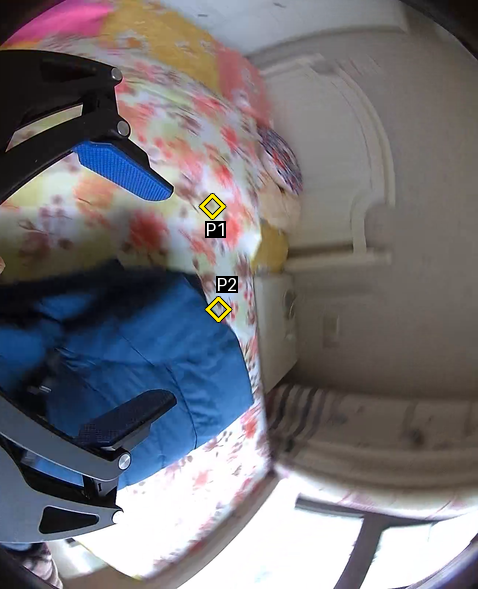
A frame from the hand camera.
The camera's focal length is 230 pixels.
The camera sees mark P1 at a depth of 16.7 inches.
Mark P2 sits 18.8 inches from the camera.
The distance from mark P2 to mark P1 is 8.4 inches.
